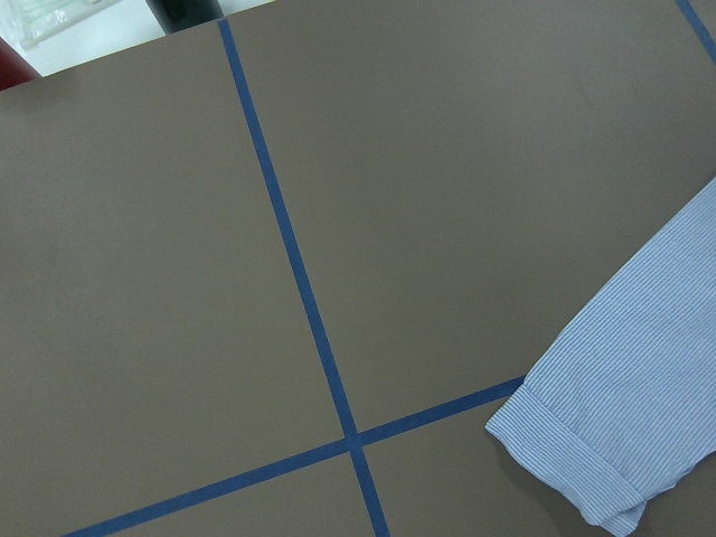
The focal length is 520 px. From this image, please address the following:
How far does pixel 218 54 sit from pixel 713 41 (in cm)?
44.1

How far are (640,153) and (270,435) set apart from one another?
1.231 ft

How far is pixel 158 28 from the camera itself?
0.595 meters

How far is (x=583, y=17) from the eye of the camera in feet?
1.530

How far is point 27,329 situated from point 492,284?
1.245 feet

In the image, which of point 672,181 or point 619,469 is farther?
point 672,181

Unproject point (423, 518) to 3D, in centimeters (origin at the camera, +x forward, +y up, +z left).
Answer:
(37.3, -17.7, -4.6)

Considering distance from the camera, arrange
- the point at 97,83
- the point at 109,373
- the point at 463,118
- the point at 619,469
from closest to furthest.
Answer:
the point at 619,469 → the point at 109,373 → the point at 463,118 → the point at 97,83

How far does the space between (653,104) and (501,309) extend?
0.224m

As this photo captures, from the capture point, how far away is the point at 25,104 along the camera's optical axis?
47.9cm

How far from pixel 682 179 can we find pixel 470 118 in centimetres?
18.0

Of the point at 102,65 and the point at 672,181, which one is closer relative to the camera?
the point at 672,181

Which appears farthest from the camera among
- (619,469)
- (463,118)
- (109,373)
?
(463,118)

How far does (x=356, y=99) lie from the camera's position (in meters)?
0.460

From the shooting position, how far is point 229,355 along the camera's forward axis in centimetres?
41.0

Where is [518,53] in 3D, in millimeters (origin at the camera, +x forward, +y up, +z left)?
(461, 194, -142)

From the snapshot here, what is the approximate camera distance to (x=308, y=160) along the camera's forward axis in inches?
17.63

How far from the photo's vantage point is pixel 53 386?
41.2 cm

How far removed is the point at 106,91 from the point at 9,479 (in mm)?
337

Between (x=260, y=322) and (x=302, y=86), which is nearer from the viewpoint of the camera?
(x=260, y=322)

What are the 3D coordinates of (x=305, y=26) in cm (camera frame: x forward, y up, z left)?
(48.1, 22.7, 4.9)

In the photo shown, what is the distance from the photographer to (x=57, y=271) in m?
0.436

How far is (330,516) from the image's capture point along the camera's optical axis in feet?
1.236
